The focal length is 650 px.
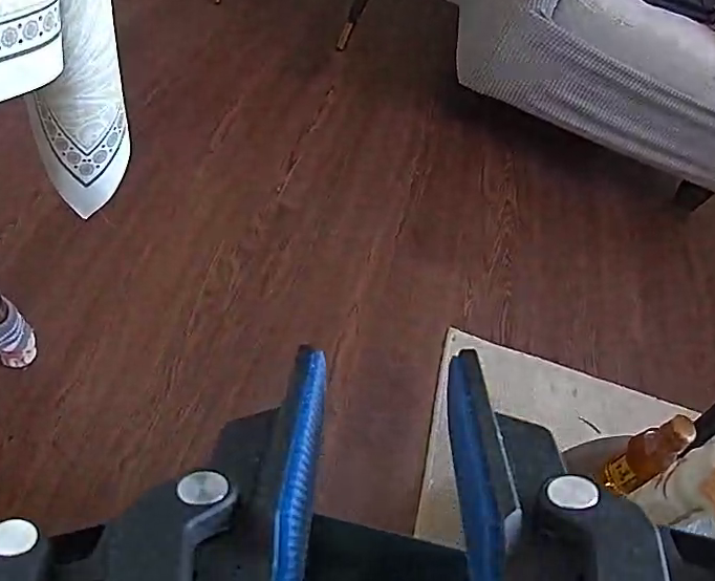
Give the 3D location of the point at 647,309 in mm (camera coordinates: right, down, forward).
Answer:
(512, 45, 1065)

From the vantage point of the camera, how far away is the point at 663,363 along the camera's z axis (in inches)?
39.11

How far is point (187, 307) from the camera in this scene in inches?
31.68

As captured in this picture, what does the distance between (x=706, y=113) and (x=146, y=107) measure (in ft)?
3.29

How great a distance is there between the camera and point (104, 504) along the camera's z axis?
0.62 meters

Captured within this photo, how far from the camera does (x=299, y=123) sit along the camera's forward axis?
3.599 feet

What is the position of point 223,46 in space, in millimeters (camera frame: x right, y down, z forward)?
(-266, -469, 1177)

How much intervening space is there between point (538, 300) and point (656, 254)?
358 mm

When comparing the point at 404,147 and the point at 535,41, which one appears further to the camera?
the point at 404,147

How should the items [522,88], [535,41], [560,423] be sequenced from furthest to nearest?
[522,88], [535,41], [560,423]

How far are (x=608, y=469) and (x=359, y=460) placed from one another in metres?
0.29

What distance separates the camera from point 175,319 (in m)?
0.79

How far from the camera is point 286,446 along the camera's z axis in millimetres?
94

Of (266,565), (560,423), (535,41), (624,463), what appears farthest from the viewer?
(535,41)

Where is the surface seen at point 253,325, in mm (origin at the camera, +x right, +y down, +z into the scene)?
(-133, 46, 820)

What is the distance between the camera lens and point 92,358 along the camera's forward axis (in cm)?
72.1

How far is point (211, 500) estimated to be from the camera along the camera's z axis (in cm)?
8.1

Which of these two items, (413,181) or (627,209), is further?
(627,209)

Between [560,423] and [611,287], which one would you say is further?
[611,287]

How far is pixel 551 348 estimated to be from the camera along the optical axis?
94.6cm

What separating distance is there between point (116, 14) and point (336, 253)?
70.8 cm

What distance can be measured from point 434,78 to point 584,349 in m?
0.69

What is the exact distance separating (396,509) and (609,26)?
2.728 ft
